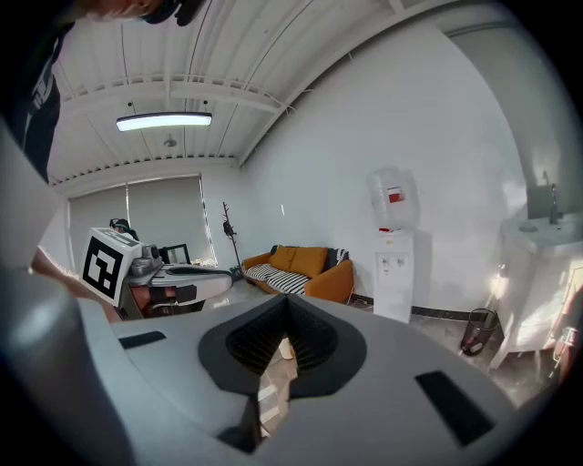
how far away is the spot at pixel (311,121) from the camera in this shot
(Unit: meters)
1.443 m
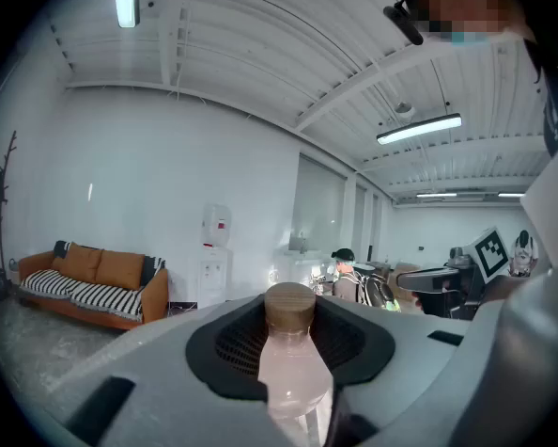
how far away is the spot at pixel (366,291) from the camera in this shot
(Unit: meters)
0.991 m
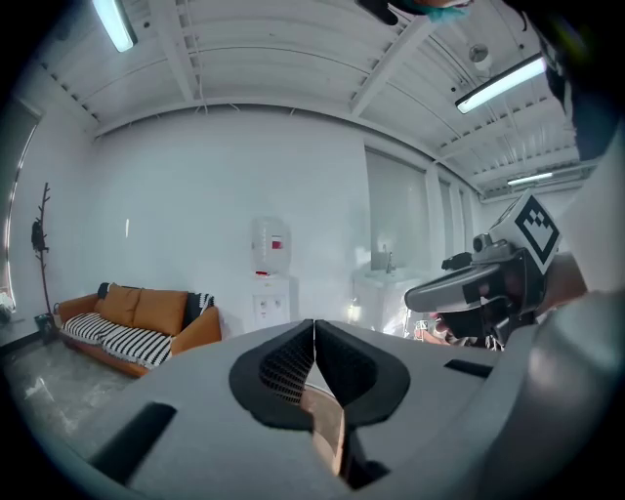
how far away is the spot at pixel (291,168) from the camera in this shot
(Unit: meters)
1.391 m
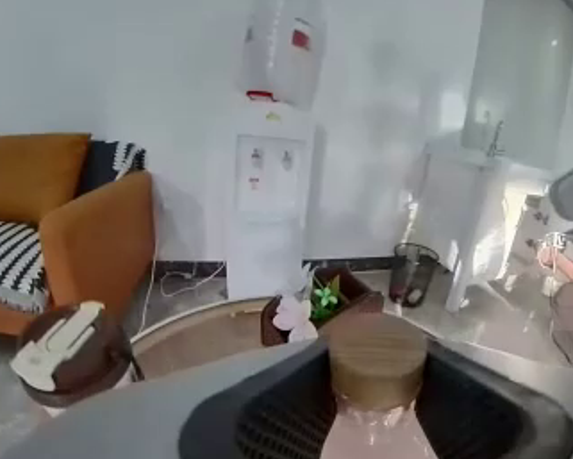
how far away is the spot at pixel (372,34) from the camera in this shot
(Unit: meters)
1.053 m
